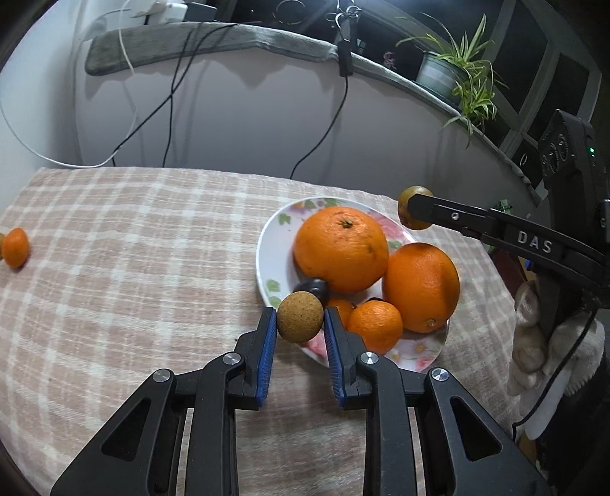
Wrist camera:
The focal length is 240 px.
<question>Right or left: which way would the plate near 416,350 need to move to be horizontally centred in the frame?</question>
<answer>Left</answer>
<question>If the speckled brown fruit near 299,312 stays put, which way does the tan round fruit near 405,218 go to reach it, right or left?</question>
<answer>Left</answer>
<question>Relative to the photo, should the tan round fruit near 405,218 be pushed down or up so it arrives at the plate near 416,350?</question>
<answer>Down</answer>
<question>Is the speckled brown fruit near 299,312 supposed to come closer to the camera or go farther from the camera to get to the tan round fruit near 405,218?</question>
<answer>Farther</answer>
